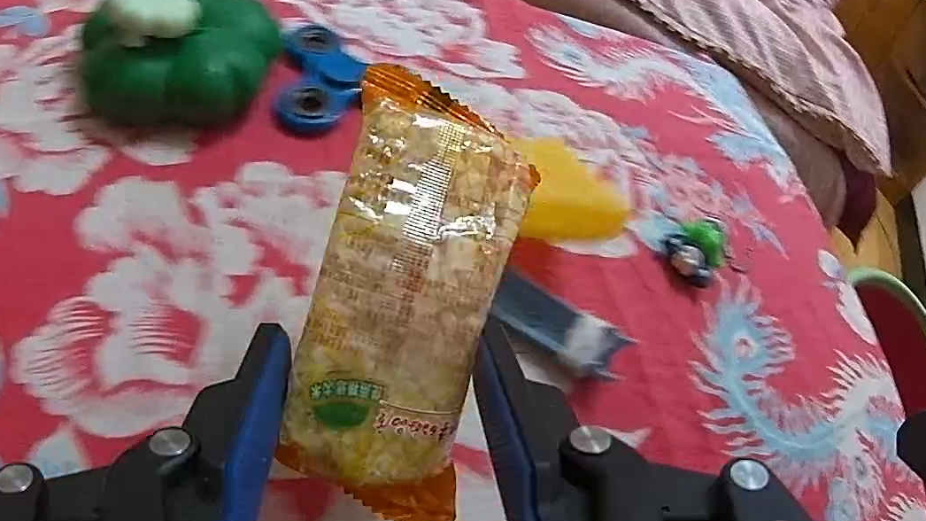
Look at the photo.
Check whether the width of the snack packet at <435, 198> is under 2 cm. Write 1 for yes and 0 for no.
0
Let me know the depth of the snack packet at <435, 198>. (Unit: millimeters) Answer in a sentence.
Seen from the camera, the snack packet at <435, 198> lies at a depth of 121 mm.
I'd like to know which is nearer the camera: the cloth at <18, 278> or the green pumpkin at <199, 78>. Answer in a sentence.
Of the cloth at <18, 278> and the green pumpkin at <199, 78>, the shallower in depth is the cloth.
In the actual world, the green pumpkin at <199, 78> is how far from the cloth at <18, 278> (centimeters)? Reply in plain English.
Straight-line distance, the green pumpkin at <199, 78> to the cloth at <18, 278>: 10.1 cm.
